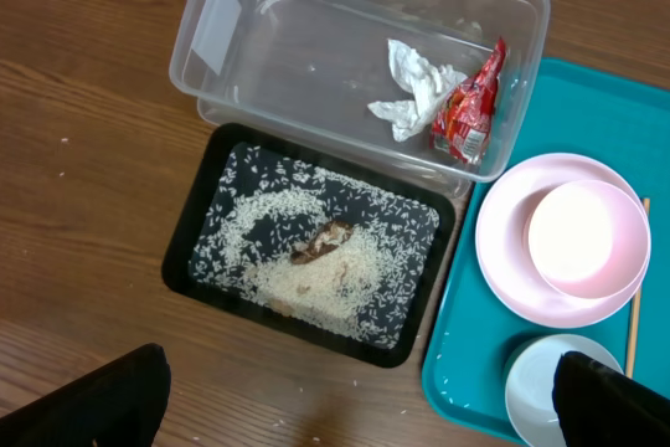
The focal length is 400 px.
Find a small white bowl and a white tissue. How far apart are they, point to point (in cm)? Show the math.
Small white bowl: at (589, 240), depth ≈ 41.3 cm
White tissue: at (424, 81), depth ≈ 43.2 cm
Difference in the image plane ≈ 23.8 cm
Depth difference = 43.2 − 41.3 = 1.9 cm
Total distance = √(difference in the image plane² + depth difference²) = √(23.8² + 1.9²) = 23.9 cm
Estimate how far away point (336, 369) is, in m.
0.440
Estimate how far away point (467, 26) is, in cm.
42.6
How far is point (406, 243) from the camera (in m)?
0.446
